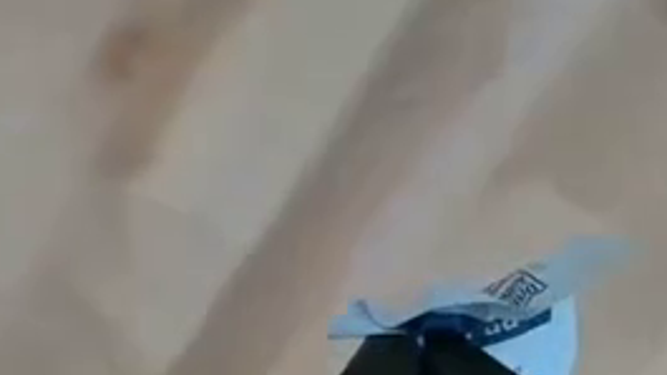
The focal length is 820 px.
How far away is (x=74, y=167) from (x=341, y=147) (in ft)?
0.22

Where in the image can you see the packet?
(451, 318)

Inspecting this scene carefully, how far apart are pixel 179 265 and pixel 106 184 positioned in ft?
0.10

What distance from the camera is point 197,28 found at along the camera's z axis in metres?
0.19

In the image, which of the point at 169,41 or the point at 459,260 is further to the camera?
the point at 459,260

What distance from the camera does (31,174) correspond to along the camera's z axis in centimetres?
19.6

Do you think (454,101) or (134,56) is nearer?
(134,56)

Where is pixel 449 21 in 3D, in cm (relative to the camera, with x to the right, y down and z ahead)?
(2.9, -4.1, 20.5)

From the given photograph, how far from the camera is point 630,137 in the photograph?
0.23m

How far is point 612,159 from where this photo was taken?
0.23m

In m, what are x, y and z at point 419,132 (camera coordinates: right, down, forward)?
(0.022, -0.014, 0.215)

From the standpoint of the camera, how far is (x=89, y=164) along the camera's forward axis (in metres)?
0.20

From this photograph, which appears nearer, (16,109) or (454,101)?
(16,109)

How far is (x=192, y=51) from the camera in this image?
19.3cm

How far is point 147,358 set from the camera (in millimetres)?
222

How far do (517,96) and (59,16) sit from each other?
116mm

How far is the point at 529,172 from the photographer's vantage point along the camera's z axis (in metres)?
0.23

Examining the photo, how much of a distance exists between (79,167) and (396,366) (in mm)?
130
